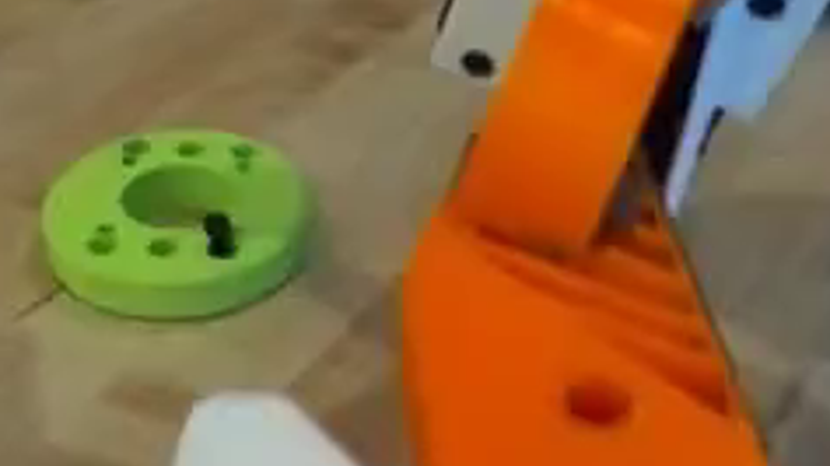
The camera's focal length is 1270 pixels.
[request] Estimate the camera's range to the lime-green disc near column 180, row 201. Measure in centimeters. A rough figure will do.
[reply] It's roughly 46 cm from the lens.
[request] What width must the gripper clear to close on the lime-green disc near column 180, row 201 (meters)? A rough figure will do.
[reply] It measures about 0.09 m.
